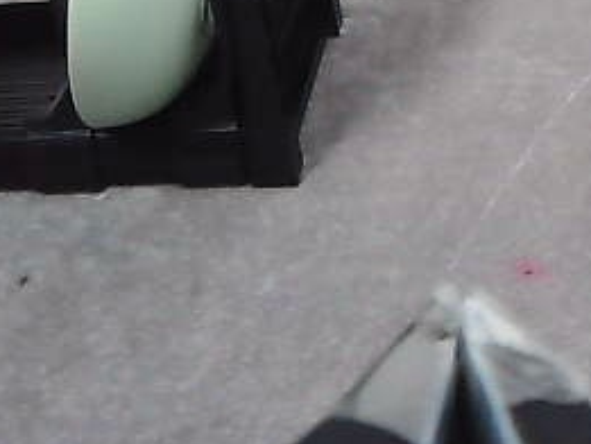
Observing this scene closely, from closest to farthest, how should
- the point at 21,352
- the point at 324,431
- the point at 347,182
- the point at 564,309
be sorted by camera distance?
the point at 324,431 → the point at 564,309 → the point at 21,352 → the point at 347,182

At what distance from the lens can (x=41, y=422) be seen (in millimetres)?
296

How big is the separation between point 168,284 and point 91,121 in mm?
58

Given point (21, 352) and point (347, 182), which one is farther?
point (347, 182)

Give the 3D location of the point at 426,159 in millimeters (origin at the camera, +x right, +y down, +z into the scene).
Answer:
(46, -22, 356)

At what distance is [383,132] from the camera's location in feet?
1.225

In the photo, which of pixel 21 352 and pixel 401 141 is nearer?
pixel 21 352

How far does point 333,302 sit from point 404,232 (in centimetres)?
3.6

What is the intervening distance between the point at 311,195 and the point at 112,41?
0.293 ft

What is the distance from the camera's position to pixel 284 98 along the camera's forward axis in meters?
0.346

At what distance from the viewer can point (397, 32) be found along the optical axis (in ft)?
1.407

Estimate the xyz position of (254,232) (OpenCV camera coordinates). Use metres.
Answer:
(-0.013, 0.003, 0.342)

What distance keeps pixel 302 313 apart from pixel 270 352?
1.6 cm

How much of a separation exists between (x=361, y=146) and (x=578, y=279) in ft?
0.344

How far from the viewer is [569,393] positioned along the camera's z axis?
0.331 feet

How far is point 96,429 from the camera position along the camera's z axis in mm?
290

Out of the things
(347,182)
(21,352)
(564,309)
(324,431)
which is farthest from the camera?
(347,182)

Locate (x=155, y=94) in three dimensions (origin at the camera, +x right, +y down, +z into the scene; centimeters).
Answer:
(-4.4, -4.1, 33.3)

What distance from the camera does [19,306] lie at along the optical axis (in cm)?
33.4

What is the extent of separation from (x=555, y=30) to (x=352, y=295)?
0.550ft

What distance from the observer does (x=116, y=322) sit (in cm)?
32.0

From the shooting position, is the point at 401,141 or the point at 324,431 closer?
the point at 324,431

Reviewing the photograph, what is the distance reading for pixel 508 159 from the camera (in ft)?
1.141
